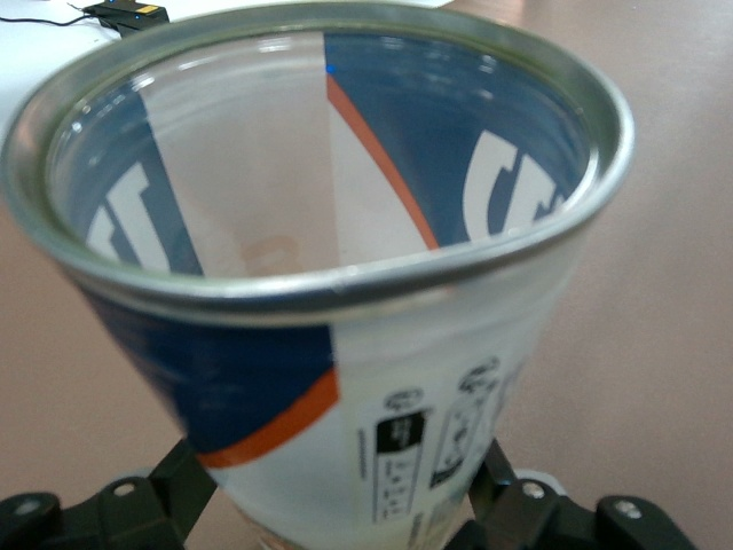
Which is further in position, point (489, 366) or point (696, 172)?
point (696, 172)

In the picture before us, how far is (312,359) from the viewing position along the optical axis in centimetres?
6.8

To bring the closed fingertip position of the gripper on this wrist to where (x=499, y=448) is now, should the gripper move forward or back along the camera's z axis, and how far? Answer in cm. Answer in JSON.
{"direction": "back", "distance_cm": 3.5}

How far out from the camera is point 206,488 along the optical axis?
140 millimetres

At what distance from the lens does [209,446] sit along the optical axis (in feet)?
0.307

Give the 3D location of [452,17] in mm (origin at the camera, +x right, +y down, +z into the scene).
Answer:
(23, -72, 121)

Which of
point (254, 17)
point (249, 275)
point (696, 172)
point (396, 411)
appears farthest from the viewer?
point (696, 172)

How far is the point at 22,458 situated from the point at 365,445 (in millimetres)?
241

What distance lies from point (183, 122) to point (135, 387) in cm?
19.0

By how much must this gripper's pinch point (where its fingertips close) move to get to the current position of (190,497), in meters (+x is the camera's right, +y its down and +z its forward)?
(-0.042, 0.001, -0.036)

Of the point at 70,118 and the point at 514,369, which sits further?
the point at 514,369

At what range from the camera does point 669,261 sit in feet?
1.097

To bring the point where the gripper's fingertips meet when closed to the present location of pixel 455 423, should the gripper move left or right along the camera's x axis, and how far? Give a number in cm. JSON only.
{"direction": "right", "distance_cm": 2.7}

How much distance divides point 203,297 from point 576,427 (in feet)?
0.783

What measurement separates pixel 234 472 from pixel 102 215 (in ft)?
0.214

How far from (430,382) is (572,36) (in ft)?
2.564

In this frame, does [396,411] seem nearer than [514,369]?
Yes

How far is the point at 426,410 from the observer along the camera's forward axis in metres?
0.078

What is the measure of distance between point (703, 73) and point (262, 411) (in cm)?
74.4

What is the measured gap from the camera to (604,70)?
58.9cm

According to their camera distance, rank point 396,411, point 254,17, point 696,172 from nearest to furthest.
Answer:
point 396,411 → point 254,17 → point 696,172

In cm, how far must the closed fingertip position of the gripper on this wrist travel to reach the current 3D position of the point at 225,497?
9.2

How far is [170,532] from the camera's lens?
8.8 cm

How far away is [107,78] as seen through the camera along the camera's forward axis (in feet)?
0.352

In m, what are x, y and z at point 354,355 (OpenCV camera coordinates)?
(-0.002, 0.012, 0.070)

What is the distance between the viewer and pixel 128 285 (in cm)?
7.5

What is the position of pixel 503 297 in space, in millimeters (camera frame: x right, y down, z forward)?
(23, 3, 76)
